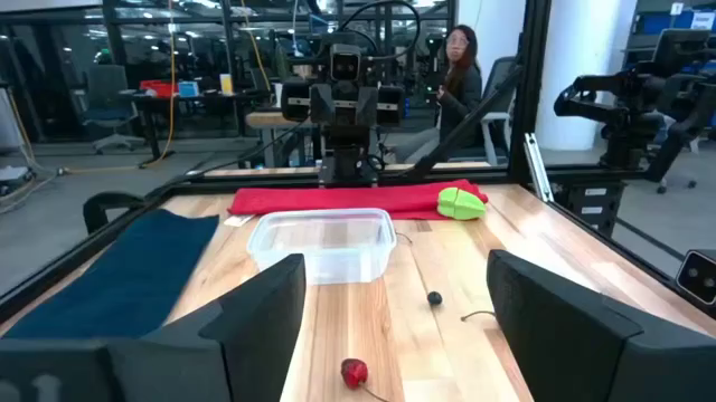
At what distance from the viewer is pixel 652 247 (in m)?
2.275

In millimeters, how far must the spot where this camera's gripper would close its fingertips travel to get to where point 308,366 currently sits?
244

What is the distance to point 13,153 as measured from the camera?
3.809m

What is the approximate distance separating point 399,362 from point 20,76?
5.912 m

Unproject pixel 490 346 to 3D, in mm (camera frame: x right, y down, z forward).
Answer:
(118, 131, 331)

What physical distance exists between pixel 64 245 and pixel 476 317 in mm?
2854

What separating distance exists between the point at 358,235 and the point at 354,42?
318 millimetres

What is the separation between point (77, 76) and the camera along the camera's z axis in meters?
4.343

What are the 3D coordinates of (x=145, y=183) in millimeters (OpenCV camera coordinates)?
(-2065, -200, 3442)

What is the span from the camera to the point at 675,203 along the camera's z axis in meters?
2.923

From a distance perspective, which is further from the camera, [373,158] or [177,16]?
[177,16]

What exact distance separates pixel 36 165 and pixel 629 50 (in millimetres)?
6808

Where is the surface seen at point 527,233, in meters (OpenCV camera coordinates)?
(0.251, 0.045, 0.548)

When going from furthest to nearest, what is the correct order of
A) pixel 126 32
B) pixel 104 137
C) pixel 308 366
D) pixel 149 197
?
pixel 104 137 > pixel 126 32 > pixel 149 197 > pixel 308 366

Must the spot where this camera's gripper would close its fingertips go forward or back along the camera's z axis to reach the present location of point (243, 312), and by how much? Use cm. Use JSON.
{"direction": "back", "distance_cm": 4.1}

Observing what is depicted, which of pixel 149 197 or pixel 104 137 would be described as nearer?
pixel 149 197

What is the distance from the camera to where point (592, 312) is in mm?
67

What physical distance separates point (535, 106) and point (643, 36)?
513.8cm

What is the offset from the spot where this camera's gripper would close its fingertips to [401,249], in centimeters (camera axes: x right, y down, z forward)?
(4.5, 4.4, 40.0)

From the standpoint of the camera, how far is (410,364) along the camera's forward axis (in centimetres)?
31.4

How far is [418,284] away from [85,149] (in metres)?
5.569

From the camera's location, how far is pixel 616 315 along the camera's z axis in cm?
6.5

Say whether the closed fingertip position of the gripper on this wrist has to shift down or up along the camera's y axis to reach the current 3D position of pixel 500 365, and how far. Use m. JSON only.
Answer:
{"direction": "down", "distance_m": 0.120}

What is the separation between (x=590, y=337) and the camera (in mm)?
65

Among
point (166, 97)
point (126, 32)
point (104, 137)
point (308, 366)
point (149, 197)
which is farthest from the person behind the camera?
point (104, 137)

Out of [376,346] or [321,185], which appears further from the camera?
[321,185]

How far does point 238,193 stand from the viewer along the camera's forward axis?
69.1 cm
